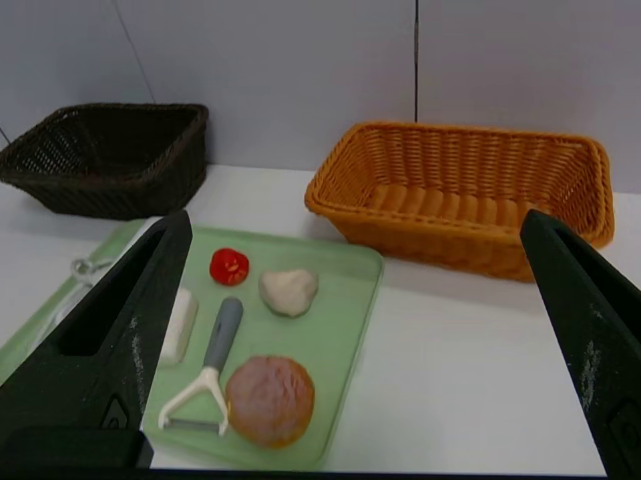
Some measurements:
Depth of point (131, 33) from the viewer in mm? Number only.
602

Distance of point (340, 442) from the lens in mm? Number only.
353

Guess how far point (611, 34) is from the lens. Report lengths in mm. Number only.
427

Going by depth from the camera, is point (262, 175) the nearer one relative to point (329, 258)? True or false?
False.

